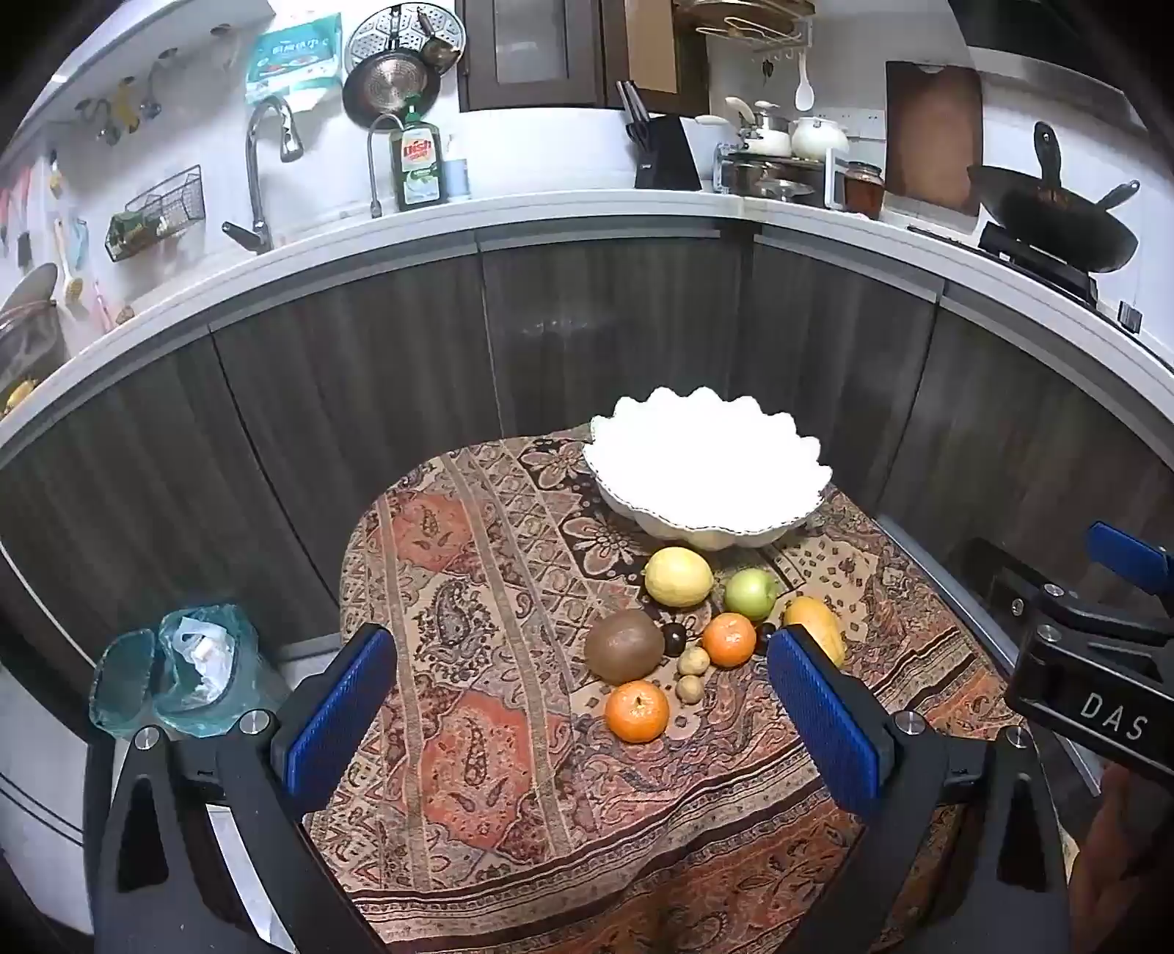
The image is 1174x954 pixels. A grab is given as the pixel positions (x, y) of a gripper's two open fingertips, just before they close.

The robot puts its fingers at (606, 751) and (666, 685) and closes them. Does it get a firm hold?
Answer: Yes

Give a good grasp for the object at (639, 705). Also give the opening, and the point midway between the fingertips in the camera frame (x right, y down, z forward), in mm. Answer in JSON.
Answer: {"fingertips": [[593, 710], [679, 721]], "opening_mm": 68, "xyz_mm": [42, 167, 317]}

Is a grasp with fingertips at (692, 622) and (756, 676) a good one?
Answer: Yes

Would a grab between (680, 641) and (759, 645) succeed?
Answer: Yes

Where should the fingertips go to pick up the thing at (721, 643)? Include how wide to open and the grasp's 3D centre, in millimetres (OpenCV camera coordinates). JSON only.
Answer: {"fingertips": [[685, 620], [759, 682]], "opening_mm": 89, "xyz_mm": [121, 129, 359]}

